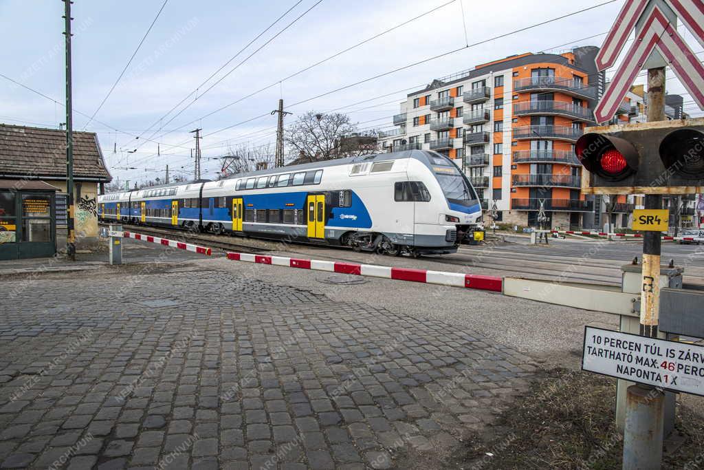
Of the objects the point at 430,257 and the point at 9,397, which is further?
the point at 430,257

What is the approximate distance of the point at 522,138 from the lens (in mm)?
52094

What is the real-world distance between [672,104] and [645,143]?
86.4 metres

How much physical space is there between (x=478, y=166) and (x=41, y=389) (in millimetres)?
57386

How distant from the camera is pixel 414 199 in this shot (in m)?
14.1

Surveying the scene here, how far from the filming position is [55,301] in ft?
24.5

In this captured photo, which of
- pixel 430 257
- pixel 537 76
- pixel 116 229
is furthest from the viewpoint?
pixel 537 76

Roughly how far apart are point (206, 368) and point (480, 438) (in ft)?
8.56

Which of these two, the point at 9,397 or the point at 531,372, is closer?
the point at 9,397

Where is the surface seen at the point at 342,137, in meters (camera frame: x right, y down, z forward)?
(-0.96, -10.14, 46.44)

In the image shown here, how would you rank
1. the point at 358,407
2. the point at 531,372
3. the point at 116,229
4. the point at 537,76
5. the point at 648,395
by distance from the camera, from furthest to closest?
the point at 537,76 > the point at 116,229 > the point at 531,372 > the point at 358,407 > the point at 648,395

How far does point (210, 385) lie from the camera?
154 inches

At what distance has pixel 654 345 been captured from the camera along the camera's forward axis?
2.36 metres

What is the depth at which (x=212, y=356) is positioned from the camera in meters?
4.66

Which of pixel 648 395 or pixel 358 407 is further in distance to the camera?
pixel 358 407

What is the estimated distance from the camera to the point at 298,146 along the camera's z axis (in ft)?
155

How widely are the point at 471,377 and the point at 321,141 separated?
146 feet

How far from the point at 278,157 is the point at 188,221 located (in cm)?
788

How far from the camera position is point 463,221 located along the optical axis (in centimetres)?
1412

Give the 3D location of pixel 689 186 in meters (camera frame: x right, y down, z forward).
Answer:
(1.76, -0.25, 2.33)

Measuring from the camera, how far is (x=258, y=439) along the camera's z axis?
9.95ft

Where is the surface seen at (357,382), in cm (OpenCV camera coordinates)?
(5, 133, 404)

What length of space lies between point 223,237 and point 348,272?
1930 cm
